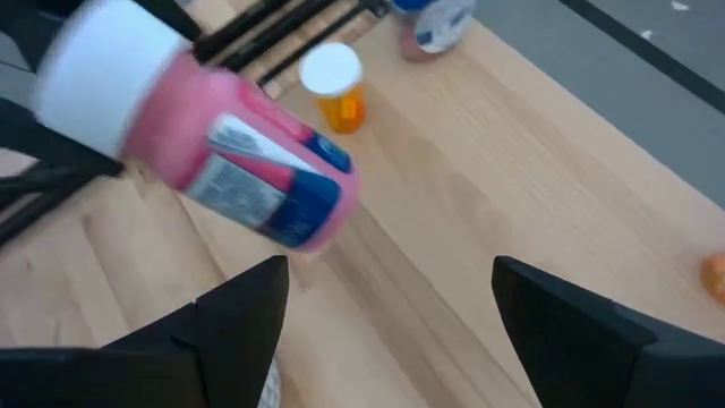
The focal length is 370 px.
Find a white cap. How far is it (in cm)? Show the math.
Position in the image: (331, 67)
Edges: (300, 70), (361, 70)
Size in the image = 361 − 300 = 61 px
Real size ≈ 4.6 cm
Distance = focal length × real size / size in the image = 370 × 4.6 / 61 = 27.9 cm
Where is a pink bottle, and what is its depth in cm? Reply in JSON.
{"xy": [164, 111], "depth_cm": 9.5}
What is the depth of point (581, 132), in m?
0.296
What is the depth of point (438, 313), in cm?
41.1
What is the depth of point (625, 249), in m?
0.265
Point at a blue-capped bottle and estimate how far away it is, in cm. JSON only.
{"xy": [434, 20], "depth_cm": 29.2}
